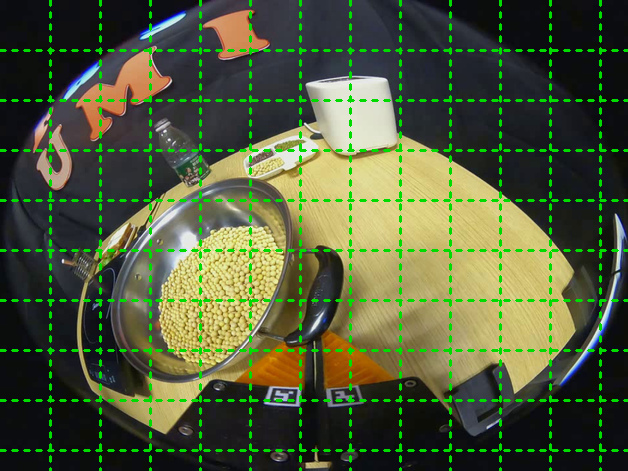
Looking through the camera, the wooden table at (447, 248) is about seven inches away.
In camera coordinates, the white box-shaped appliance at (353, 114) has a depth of ten inches.
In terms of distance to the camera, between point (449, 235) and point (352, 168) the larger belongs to point (352, 168).
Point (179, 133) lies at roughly ten inches from the camera.
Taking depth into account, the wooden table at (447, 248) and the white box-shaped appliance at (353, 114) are ten inches apart.
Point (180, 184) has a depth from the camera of twenty-one inches.
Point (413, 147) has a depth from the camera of twelve inches.
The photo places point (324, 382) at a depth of three inches.
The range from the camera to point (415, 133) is twenty-four inches.
